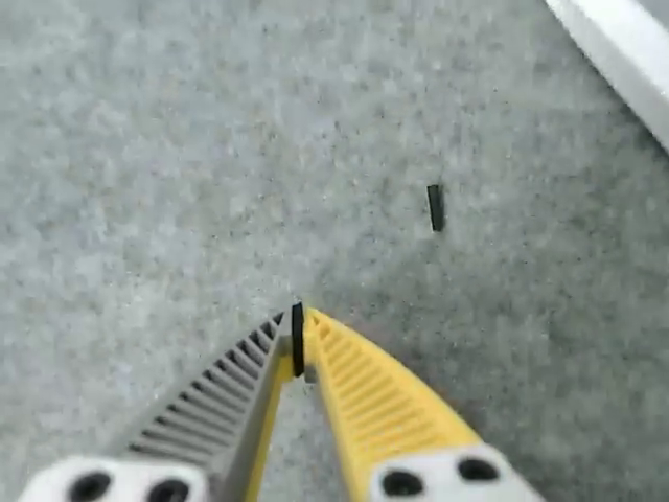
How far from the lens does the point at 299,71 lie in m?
0.141

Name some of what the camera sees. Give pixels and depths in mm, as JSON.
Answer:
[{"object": "small black fleck", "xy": [436, 207], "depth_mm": 130}]

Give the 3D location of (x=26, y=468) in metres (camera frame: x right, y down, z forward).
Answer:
(-0.089, 0.067, 0.143)

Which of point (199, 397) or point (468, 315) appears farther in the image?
point (468, 315)

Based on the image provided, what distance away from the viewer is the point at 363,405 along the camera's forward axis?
0.094 meters

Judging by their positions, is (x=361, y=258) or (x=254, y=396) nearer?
(x=254, y=396)

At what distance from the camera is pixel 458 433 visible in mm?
85

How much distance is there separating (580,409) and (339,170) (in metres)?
0.090

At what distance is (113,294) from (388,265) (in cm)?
8.2

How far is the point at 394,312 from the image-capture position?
13.1 cm

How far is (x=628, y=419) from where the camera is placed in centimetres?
12.3

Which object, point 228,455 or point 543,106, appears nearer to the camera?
point 228,455

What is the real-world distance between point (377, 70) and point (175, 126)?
63 mm

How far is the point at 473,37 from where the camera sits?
0.442ft

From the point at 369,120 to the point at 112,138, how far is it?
0.079 m

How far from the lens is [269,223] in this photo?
0.453ft

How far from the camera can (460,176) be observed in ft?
0.432

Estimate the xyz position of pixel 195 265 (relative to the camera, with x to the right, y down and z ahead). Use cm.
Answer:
(-3.8, 0.6, 14.0)
